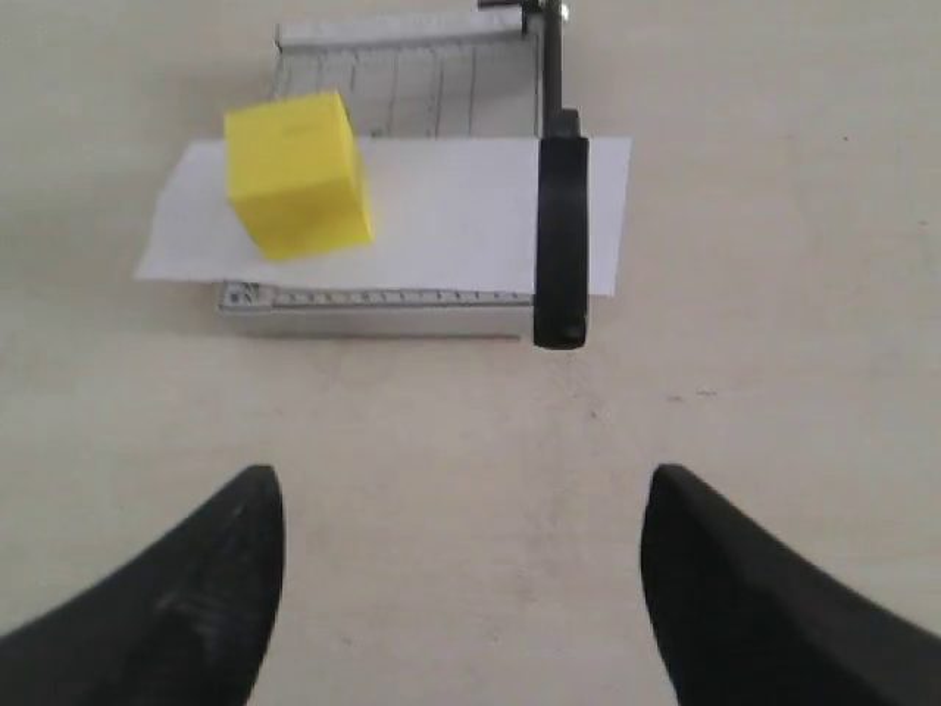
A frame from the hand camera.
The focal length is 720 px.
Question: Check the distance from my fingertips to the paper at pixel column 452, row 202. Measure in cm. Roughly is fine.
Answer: 30

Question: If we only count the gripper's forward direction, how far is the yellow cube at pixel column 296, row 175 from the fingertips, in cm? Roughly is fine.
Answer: 25

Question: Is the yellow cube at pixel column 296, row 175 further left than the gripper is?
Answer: yep

